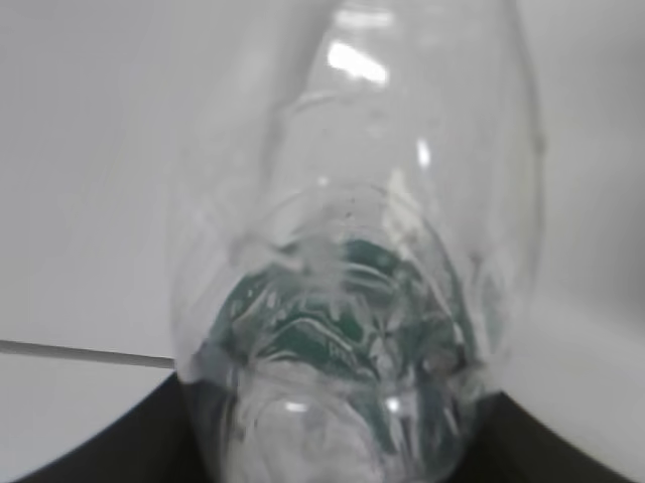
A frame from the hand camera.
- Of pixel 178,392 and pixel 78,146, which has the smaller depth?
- pixel 178,392
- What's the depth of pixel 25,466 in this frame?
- 0.293 meters
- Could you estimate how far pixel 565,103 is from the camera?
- 0.273 meters
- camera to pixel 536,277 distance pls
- 0.262 meters
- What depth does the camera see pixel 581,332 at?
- 0.241 meters
